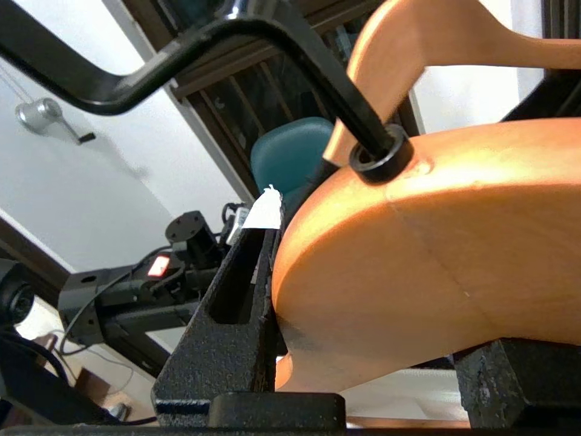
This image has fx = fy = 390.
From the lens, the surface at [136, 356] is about 151.7 centimetres away.
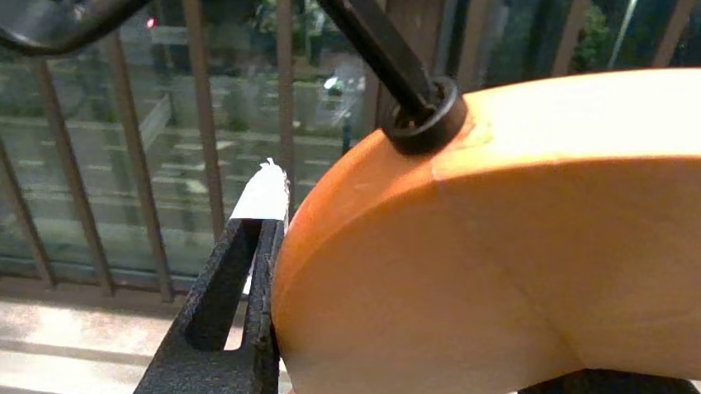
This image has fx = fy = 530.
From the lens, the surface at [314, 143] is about 89.4 centimetres away.
